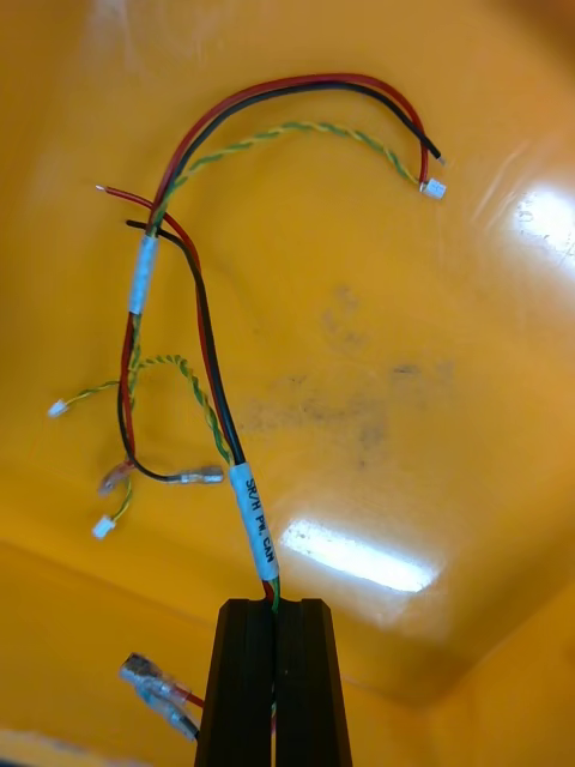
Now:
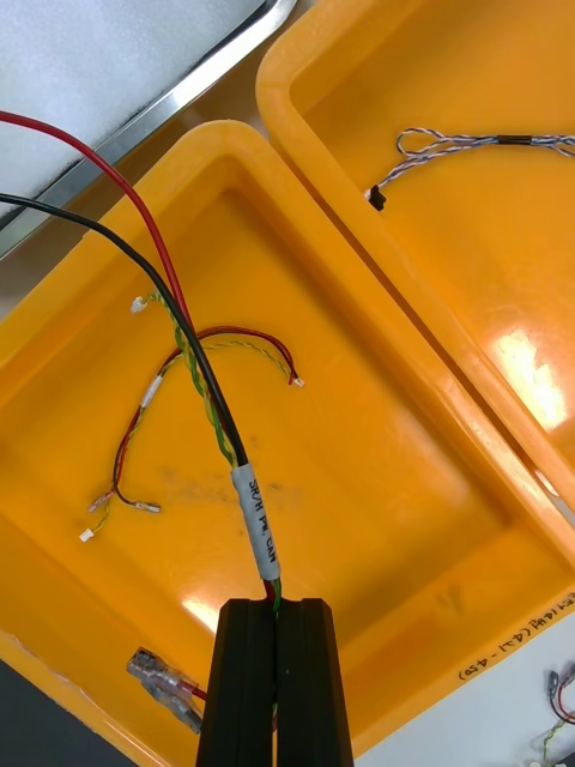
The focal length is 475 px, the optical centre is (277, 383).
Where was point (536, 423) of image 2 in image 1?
out of view
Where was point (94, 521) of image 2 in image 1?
[112, 505]
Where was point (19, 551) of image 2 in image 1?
[21, 580]
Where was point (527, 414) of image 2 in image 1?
out of view
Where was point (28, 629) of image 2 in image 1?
[60, 708]
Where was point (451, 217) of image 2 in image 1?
out of view
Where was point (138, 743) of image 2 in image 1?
out of view
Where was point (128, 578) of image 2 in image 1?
[201, 574]
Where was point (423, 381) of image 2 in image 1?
out of view
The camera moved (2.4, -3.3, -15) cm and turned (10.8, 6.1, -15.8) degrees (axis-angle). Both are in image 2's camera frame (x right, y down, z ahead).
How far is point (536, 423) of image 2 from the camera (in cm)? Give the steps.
In image 1: out of view, so can't triangulate
Depth ≈ 25.3 cm
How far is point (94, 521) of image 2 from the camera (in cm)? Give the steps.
In image 1: (112, 505)
Lens distortion: small
With the camera's turn undone = (112, 505) rotated by (-10.8, -6.1, 15.8) degrees = (-3, 550)
Disparity in x = -3 - 94 = -97 px
Pixels from centre = -3 - 277 = -280 px
Depth = (focal length × move right - pixels from centre × move ahead) / disparity = (475 × 2.4 - (-280) × (-15)) / (-97) = (1140 - 4200) / (-97) = -3060 / (-97) = 31.5 cm
